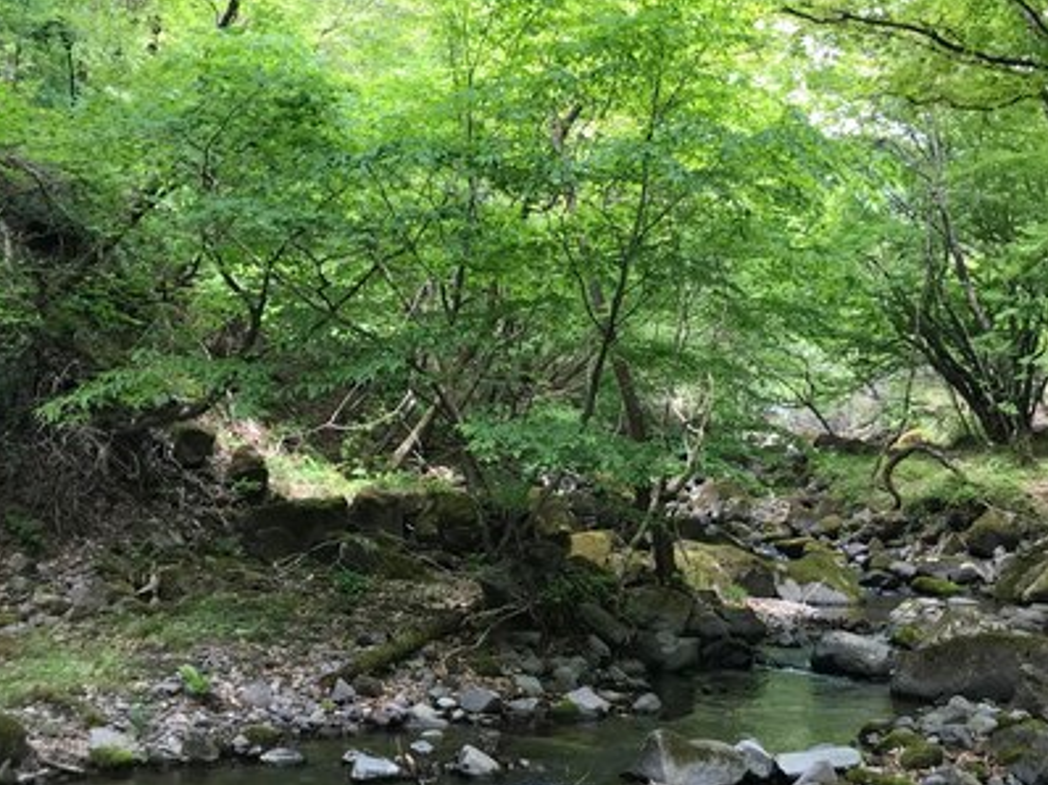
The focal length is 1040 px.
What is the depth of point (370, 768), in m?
6.812
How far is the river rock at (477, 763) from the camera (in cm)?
697.9
